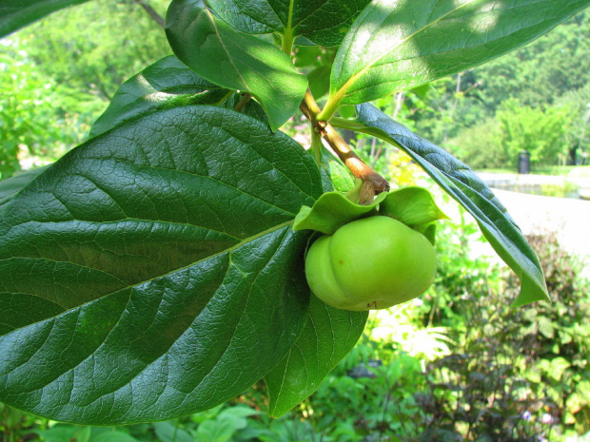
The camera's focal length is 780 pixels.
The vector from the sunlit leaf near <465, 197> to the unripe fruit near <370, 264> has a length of 4.4 cm.
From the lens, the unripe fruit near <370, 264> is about 24.9 cm away.
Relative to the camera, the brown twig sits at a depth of 28.2 cm.
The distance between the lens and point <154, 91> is 33.1 cm.
